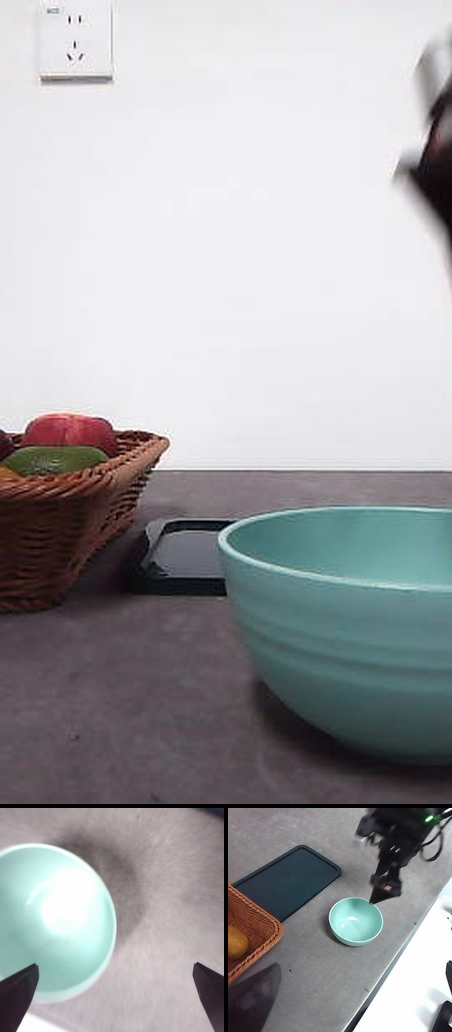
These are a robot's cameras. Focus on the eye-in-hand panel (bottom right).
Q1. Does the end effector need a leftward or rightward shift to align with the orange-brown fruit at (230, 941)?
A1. That's left.

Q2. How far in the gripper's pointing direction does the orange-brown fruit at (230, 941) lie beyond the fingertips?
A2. The orange-brown fruit at (230, 941): 10.2 inches.

